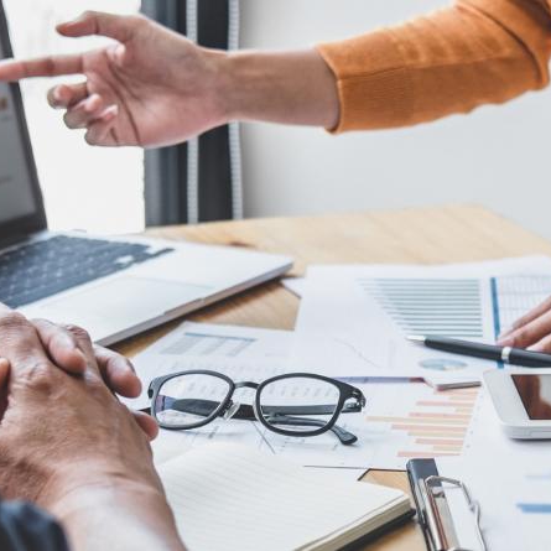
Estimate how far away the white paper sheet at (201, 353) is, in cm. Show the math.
Endpoints: (130, 359), (291, 348)
Real size ≈ 15.1 cm
Size in the image = sqrt((291 - 130)^2 + (359 - 348)^2) = 161 px
Focal length ≈ 1150 px
Depth = focal length * real size / size in the image = 1150 * 15.1 / 161 = 107.9 cm
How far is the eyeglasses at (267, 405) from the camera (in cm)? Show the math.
Endpoints: (147, 398), (366, 403)
Real size ≈ 17.2 cm
Size in the image = sqrt((366 - 147)^2 + (403 - 398)^2) = 219 px
Depth = focal length * real size / size in the image = 1150 * 17.2 / 219 = 90.3 cm
